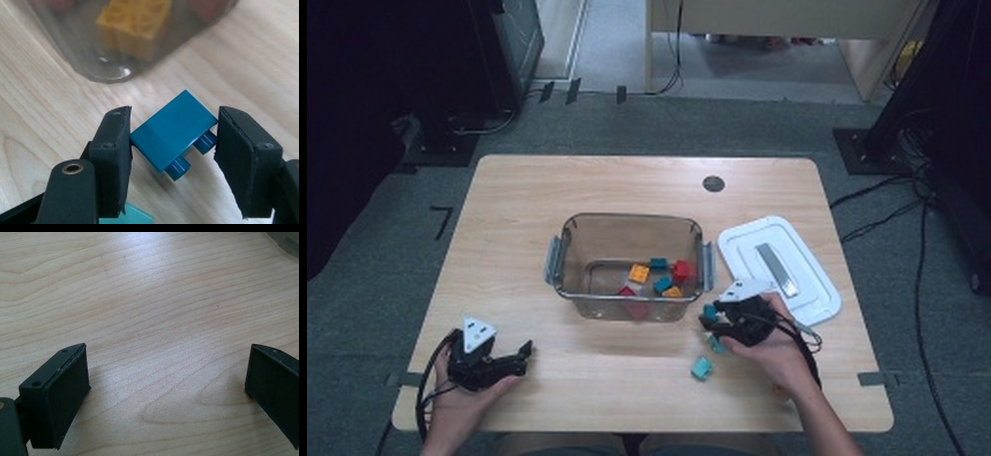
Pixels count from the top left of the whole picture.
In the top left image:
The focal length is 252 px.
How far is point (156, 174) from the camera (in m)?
0.12
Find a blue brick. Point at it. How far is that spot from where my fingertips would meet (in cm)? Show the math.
Where the fingertips would meet: at (173, 126), depth ~ 11.2 cm
Blue brick: at (172, 132), depth ~ 9.2 cm
Forward = object depth - fingertip depth = 9.2 - 11.2 = -2.0 cm
Right of the fingertips ~ -0.2 cm
Down from the fingertips ~ 0.1 cm
Straight-line distance = sqrt(forward**2 + right**2 + down**2) = sqrt((-2.0)**2 + (-0.2)**2 + 0.1**2) = 2.0 cm
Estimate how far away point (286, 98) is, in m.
0.14
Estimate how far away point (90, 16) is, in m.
0.16
